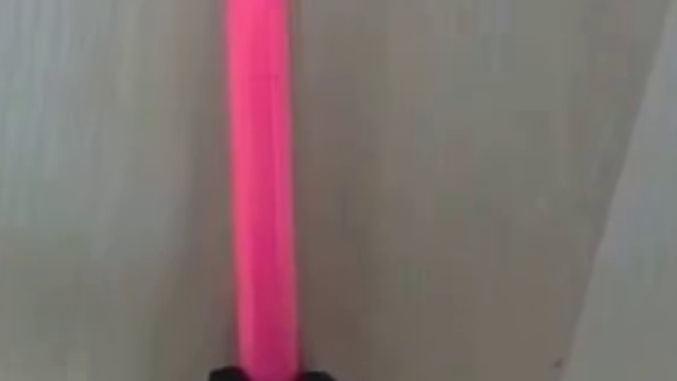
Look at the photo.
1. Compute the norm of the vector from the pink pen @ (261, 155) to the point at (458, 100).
Around 0.025 metres.
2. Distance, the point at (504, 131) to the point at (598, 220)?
Around 0.016 metres.
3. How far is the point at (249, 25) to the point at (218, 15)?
Around 0.004 metres.
